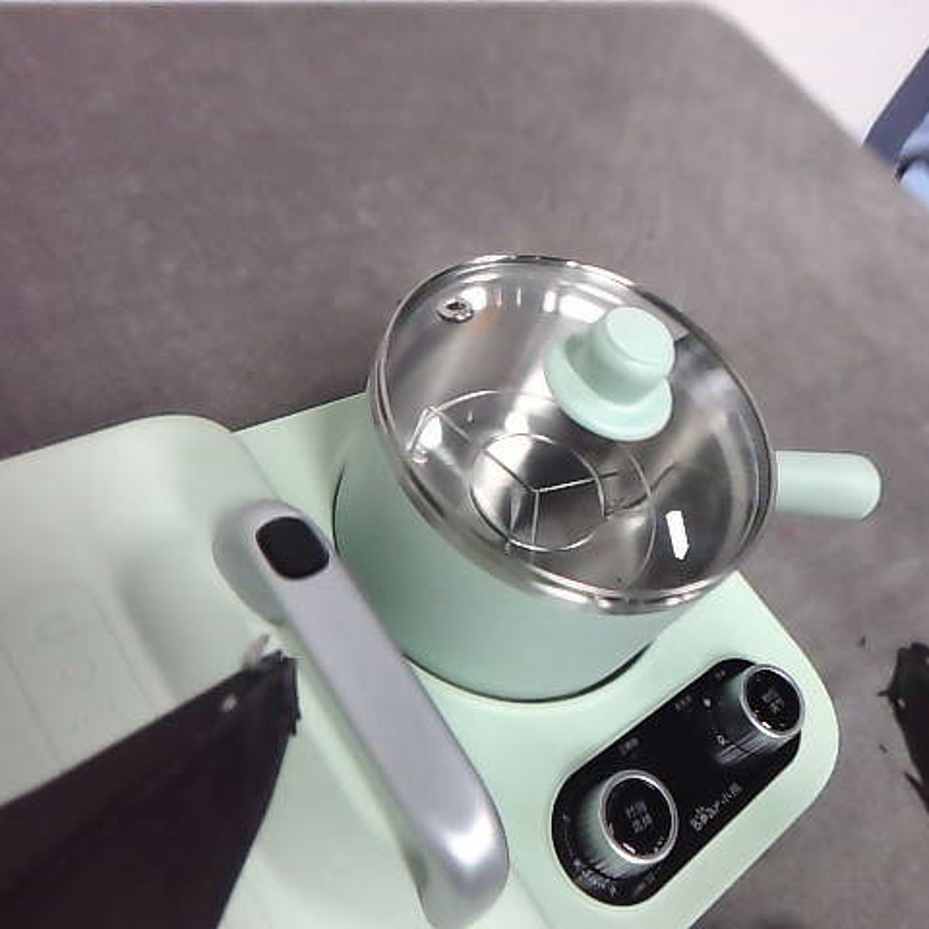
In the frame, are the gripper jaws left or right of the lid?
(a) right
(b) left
(a)

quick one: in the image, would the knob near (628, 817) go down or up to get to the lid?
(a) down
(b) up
(b)

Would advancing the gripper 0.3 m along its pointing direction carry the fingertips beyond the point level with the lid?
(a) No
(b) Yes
(b)

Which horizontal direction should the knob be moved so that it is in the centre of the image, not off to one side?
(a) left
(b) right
(a)

